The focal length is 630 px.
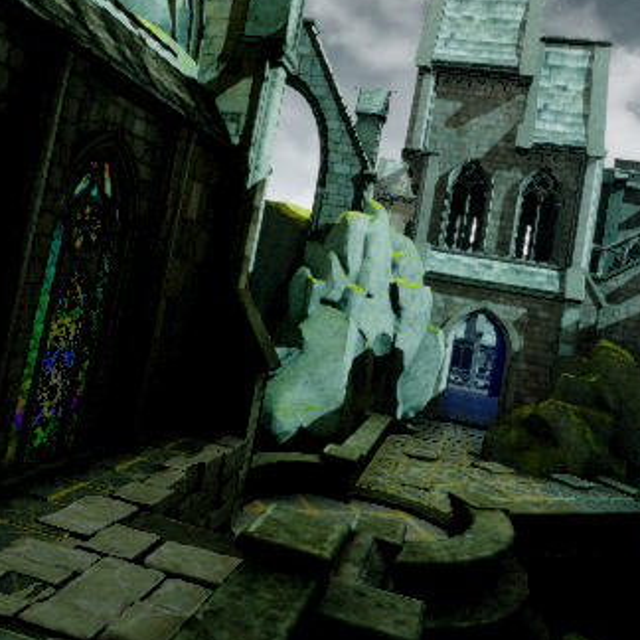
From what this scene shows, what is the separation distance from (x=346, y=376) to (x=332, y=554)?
622 inches

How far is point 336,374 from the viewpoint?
2183 centimetres

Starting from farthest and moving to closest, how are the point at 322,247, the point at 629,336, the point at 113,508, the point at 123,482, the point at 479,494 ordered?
the point at 629,336 → the point at 322,247 → the point at 479,494 → the point at 123,482 → the point at 113,508

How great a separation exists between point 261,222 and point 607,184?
1702 cm

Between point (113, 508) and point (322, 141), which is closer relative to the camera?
point (113, 508)

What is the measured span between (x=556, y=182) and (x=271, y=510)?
25015 millimetres

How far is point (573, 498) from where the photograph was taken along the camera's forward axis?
744 inches

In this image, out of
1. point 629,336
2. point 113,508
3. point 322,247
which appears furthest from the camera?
point 629,336

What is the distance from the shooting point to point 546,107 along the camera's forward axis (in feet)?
92.8

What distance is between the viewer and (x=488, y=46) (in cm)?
2837

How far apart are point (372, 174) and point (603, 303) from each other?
1189cm

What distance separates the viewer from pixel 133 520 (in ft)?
27.7

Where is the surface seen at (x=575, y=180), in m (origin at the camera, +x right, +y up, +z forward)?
(11.51, 6.29, 27.49)

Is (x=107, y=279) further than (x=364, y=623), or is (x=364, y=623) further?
(x=107, y=279)

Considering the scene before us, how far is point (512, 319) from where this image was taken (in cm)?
2755

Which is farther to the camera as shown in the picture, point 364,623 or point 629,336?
point 629,336

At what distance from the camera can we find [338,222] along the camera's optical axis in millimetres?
23023

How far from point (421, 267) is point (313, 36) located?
10.6 metres

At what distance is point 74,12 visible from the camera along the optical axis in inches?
328

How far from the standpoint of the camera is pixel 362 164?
950 inches

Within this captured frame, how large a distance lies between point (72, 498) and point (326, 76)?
66.0ft

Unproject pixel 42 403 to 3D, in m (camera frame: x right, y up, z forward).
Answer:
(-4.63, -1.35, 10.99)

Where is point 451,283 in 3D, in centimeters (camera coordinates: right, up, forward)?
(589, 171, 2809)
